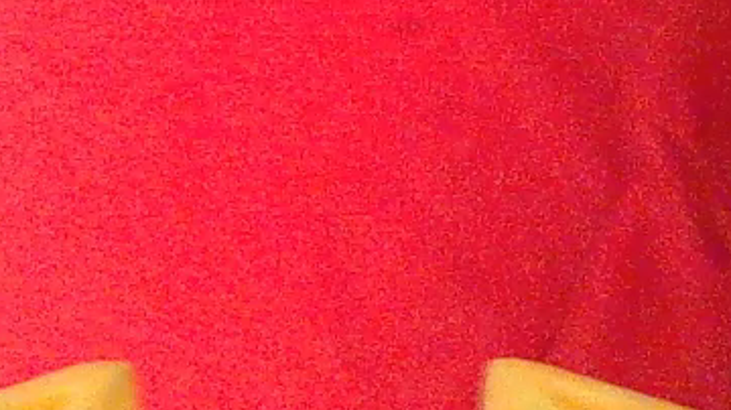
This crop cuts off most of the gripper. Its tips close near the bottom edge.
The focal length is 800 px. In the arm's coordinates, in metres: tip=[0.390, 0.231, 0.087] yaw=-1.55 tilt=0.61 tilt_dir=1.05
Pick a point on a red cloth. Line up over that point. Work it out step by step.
Red cloth: at (305, 23)
Where the gripper would land: (488, 241)
Error right in the image ~ -0.039 m
Error up in the image ~ 0.039 m
Image right, in the arm's axes = (cos(yaw), sin(yaw)) = (cos(-1.55), sin(-1.55)) = (0.021, -1.000)
Image up, in the arm's axes = (-sin(yaw), cos(yaw)) = (1.000, 0.021)
Move = error right * image right + error up * image up = -0.039 * (0.021, -1.000) + 0.039 * (1.000, 0.021) = (0.038, 0.040) m
New position = tip + move = (0.390, 0.231) + (0.038, 0.040) = (0.428, 0.271) m
Length of the move = sqrt(0.038**2 + 0.040**2) = 0.055 m
Lined up to begin with (within 0.02 m)? 0.055 >= 0.02, so no
